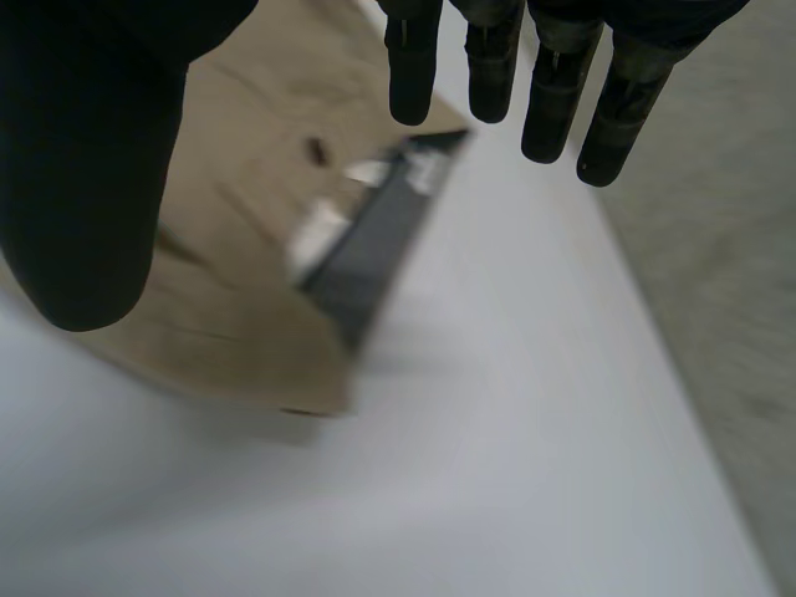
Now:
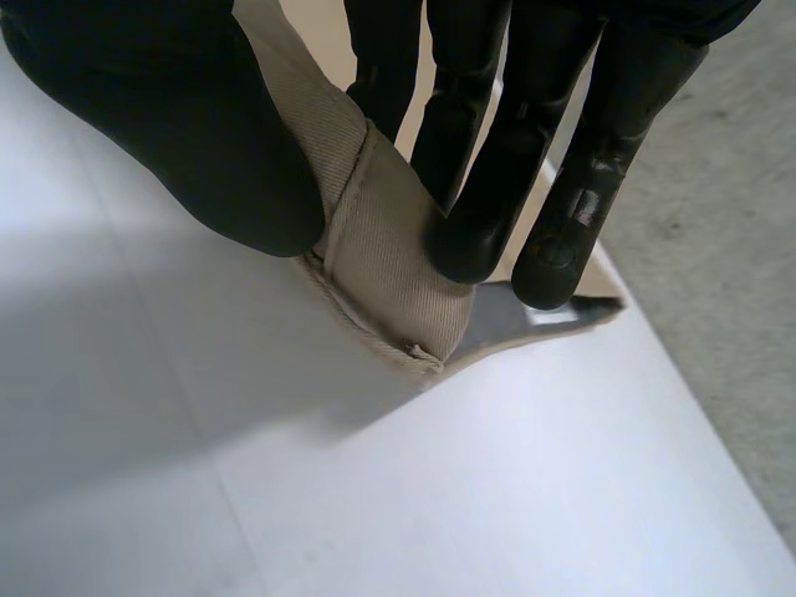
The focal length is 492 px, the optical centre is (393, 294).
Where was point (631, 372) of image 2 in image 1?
[695, 541]
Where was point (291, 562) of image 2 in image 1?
[359, 578]
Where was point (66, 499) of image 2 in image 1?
[250, 486]
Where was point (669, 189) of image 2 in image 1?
[769, 369]
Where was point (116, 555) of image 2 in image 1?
[266, 529]
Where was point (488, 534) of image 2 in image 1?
out of view
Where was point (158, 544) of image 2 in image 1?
[288, 532]
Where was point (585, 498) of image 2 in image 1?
out of view
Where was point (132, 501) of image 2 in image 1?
[281, 500]
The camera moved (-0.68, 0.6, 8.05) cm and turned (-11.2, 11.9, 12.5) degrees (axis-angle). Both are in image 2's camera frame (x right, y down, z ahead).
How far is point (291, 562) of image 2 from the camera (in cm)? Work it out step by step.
Same point in image 1: (359, 578)
Lens distortion: small
With the camera's turn undone = (359, 578) rotated by (11.2, -11.9, -12.5) degrees = (311, 478)
Shift in y = 478 - 562 = -84 px
Pixels from centre = 478 - 294 = 184 px
Depth = (focal length × move down - pixels from centre × move ahead) / shift = (492 × 0.6 - 184 × 8.05) / (-84) = (295.2 - 1481.2) / (-84) = -1186 / (-84) = 14.1 cm
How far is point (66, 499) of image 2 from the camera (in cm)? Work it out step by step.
Same point in image 1: (250, 486)
Lens distortion: small
With the camera's turn undone = (250, 486) rotated by (11.2, -11.9, -12.5) degrees = (181, 429)
Shift in x = 181 - 66 = 115 px
Pixels from centre = 181 - 393 = -212 px
Depth = (focal length × move right - pixels from centre × move ahead) / shift = (492 × (-0.68) - (-212) × 8.05) / 115 = (-334.56 - (-1706.6)) / 115 = 1372.04 / 115 = 11.9 cm
